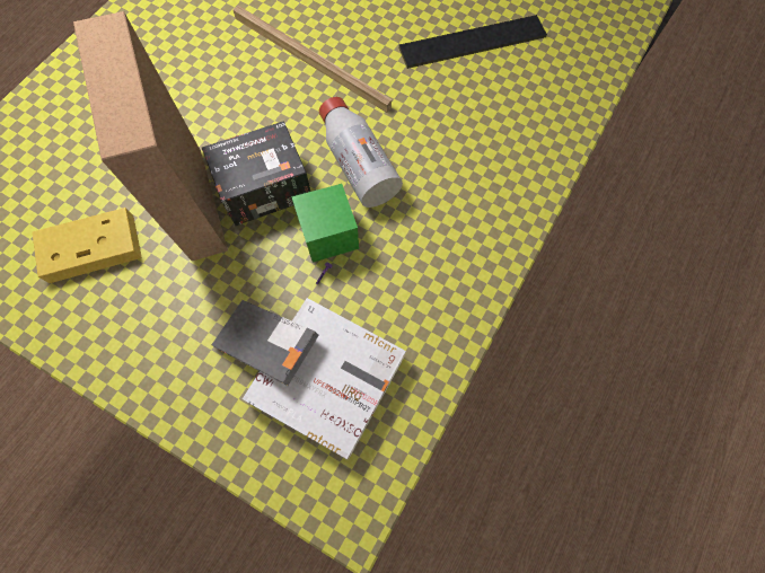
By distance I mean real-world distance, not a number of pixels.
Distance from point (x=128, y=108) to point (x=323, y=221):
17.8 centimetres
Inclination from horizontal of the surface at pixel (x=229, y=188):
0 deg
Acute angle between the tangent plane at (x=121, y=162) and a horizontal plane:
90 deg
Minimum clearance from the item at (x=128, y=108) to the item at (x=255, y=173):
0.9 centimetres
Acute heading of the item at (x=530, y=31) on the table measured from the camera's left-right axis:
17 deg
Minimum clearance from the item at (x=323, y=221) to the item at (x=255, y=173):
1.8 centimetres
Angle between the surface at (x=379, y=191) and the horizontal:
90 deg
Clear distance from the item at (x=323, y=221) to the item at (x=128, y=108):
7.6 centimetres
